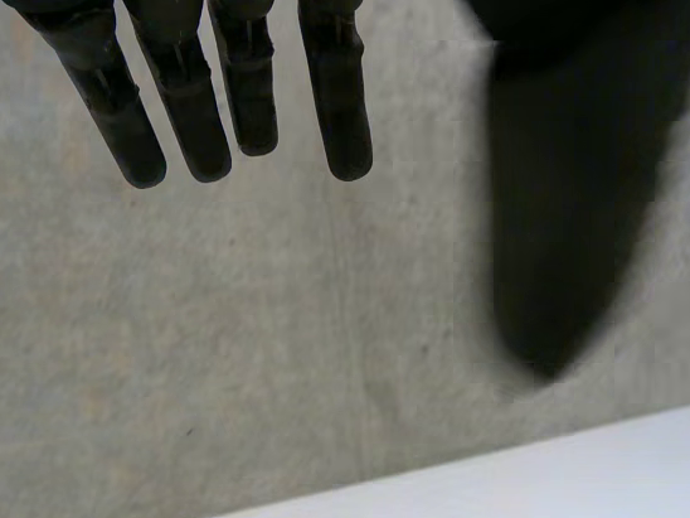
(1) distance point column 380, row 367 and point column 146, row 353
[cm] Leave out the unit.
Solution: 28.6
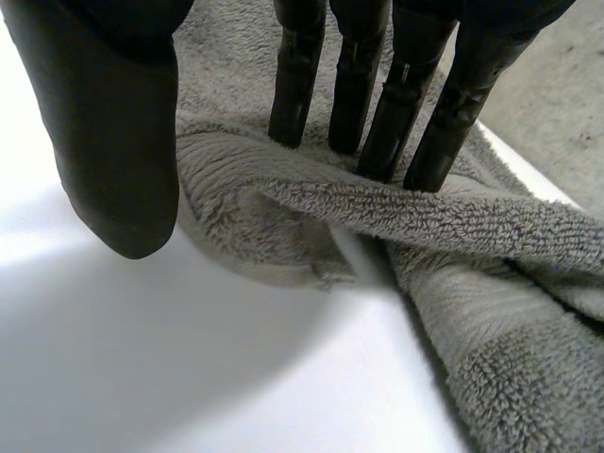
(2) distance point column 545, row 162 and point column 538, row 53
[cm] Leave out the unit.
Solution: 16.9
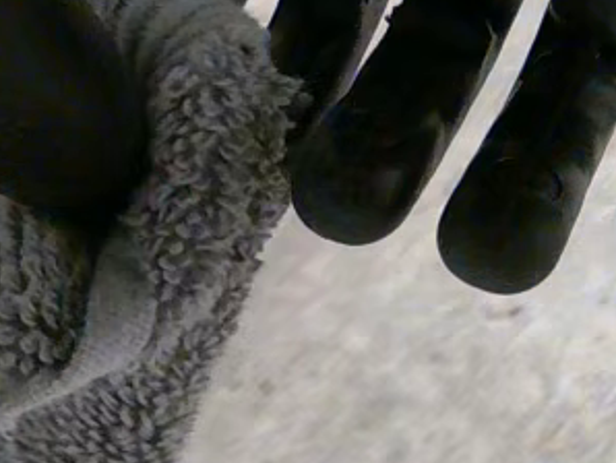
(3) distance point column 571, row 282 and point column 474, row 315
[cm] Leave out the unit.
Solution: 7.1
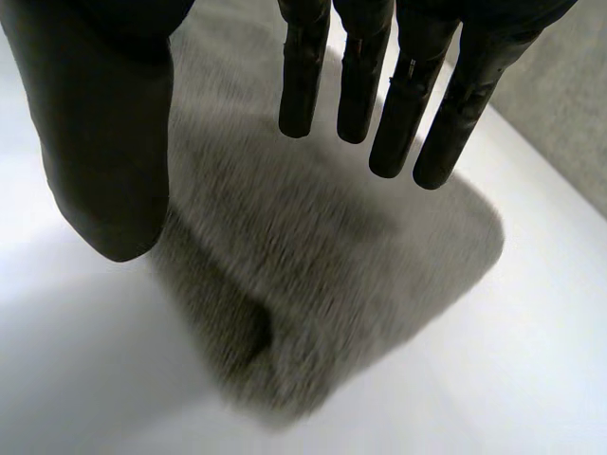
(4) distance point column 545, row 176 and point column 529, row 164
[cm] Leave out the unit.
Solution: 3.1
